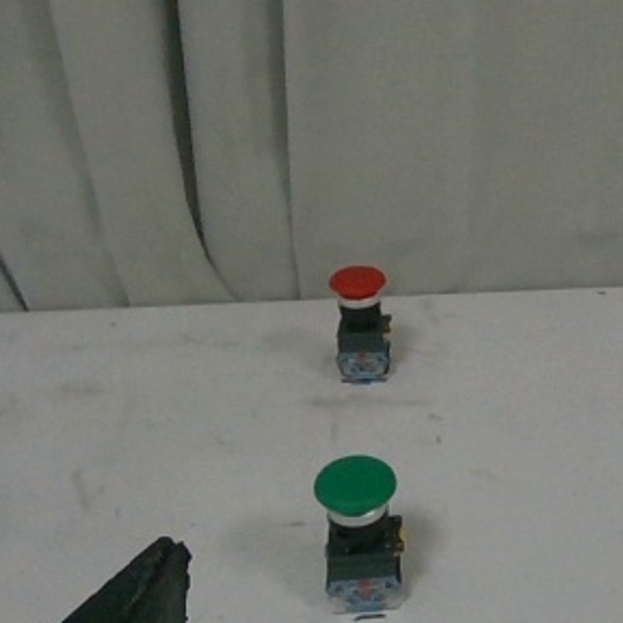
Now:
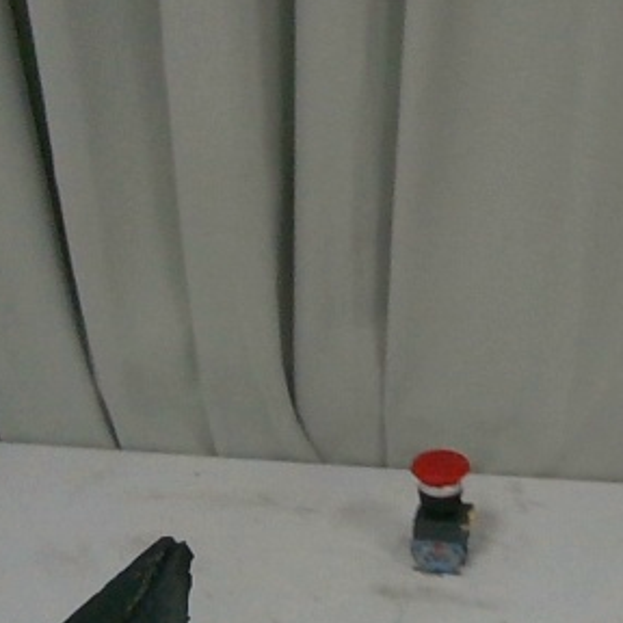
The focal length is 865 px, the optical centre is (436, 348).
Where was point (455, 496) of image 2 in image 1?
[374, 307]
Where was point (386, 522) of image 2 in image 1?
[309, 345]
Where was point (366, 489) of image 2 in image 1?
[285, 319]
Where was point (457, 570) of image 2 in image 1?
[382, 377]
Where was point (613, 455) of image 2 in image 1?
[514, 263]
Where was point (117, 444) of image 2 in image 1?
[24, 304]
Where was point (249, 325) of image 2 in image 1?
[149, 166]
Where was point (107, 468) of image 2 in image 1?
[18, 328]
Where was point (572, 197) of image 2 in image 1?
[459, 9]
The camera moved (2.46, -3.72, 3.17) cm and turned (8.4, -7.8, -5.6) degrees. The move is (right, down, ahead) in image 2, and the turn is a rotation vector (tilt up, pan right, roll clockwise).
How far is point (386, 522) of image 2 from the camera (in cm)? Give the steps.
Match in image 1: (309, 345)
Lens distortion: small
Corrected for the turn = (309, 345) rotated by (-8.4, 7.8, 5.6) degrees = (422, 465)
Disparity in y = 465 - 522 = -57 px
Pixels from centre = 465 - 348 = 117 px
Depth = (focal length × move down - pixels from centre × move ahead) / disparity = (865 × (-3.72) - 117 × 3.17) / (-57) = (-3217.8 - 370.89) / (-57) = -3588.69 / (-57) = 63.0 cm
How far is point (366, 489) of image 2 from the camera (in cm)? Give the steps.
Match in image 1: (285, 319)
Lens distortion: small
Corrected for the turn = (285, 319) rotated by (-8.4, 7.8, 5.6) degrees = (401, 437)
Disparity in y = 437 - 489 = -52 px
Pixels from centre = 437 - 348 = 89 px
Depth = (focal length × move down - pixels from centre × move ahead) / disparity = (865 × (-3.72) - 89 × 3.17) / (-52) = (-3217.8 - 282.13) / (-52) = -3499.93 / (-52) = 67.3 cm
